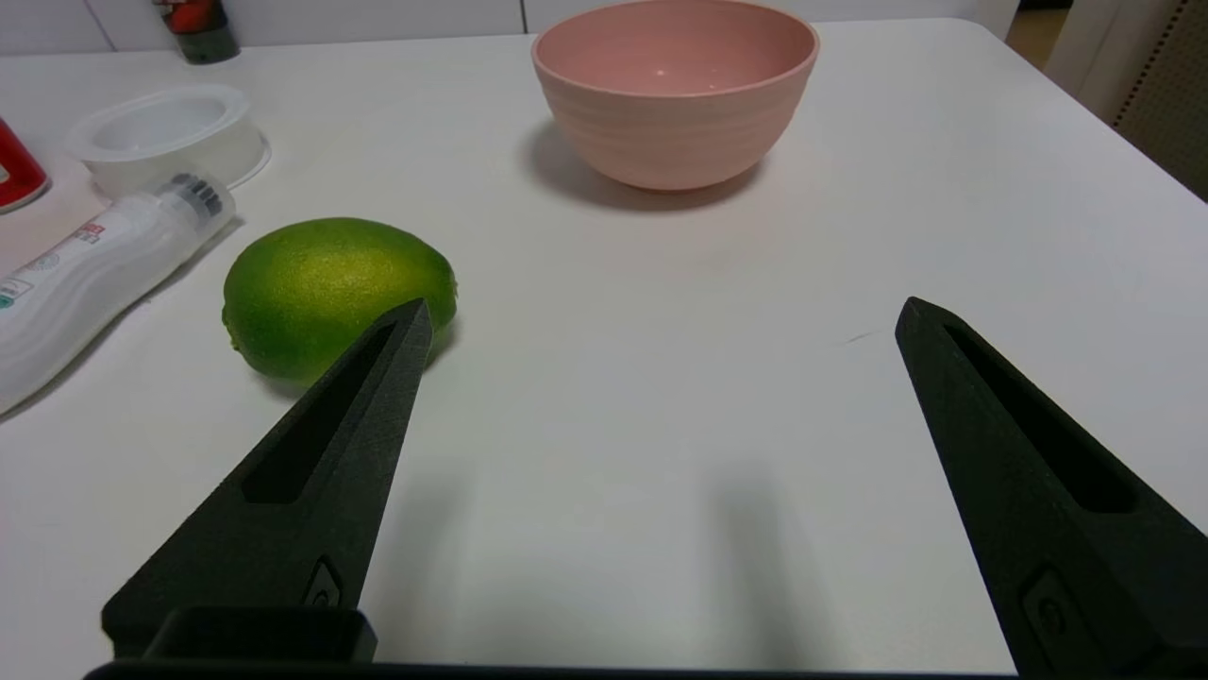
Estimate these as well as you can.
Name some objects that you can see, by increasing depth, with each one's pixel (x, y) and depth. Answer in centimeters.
white plastic container: [52, 307]; 25.9 cm
pink bowl: [652, 94]; 27.4 cm
white plastic container: [209, 128]; 36.9 cm

